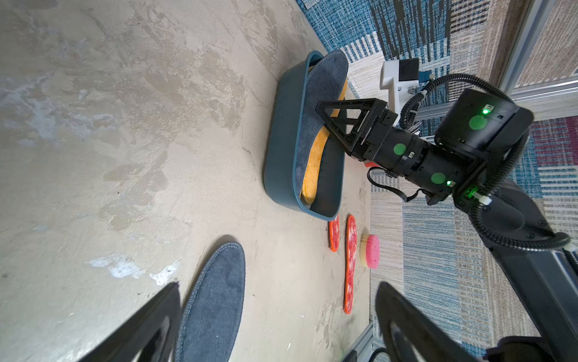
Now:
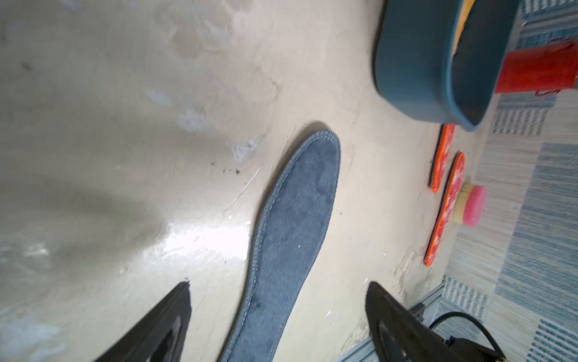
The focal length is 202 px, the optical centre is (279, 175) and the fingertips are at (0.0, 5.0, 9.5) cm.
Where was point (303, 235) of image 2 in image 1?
[219, 325]
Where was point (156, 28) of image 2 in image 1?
[99, 221]
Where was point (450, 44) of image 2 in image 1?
[294, 184]
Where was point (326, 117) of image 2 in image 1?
[230, 230]
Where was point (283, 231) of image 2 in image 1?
[201, 328]
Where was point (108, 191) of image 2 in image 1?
[51, 343]
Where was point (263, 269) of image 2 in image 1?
out of view
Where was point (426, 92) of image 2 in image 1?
[292, 205]
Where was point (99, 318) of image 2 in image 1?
out of view
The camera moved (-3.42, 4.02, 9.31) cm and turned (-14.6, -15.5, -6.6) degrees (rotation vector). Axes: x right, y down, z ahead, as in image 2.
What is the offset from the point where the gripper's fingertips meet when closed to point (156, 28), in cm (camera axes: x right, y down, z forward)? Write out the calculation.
In image 1: (99, 221)
Lens distortion: small, but non-square pixels can throw off triangulation
Depth by eye ~ 9.6 cm
Right of the camera ~ -5.8 cm
Down from the camera ~ -6.5 cm
Offset = (right, down, depth) - fingertips = (-5.8, -6.5, 9.6) - (0.0, 5.0, 9.5) = (-5.8, -11.5, 0.1) cm
If I closed now, would that point be between the fingertips? no
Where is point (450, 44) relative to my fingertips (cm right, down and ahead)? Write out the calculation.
In image 1: (294, 184)
Lens distortion: small
With the camera's turn undone = (294, 184) rotated by (14.6, 15.5, 6.6) degrees = (355, 136)
Disparity in x = 355 - 450 = -95 px
Pixels from centre = 355 - 279 = 76 px
Depth = (focal length * move right - pixels from centre * move ahead) / disparity = (202 * (-3.42) - 76 * 9.31) / (-95) = (-690.84 - 707.56) / (-95) = -1398.4 / (-95) = 14.7 cm
Right of the camera ~ 12.5 cm
Down from the camera ~ -8.9 cm
Offset = (right, down, depth) - fingertips = (12.5, -8.9, 14.7) - (0.0, 5.0, 9.5) = (12.5, -13.9, 5.2) cm
If I closed now, would that point be between the fingertips? no
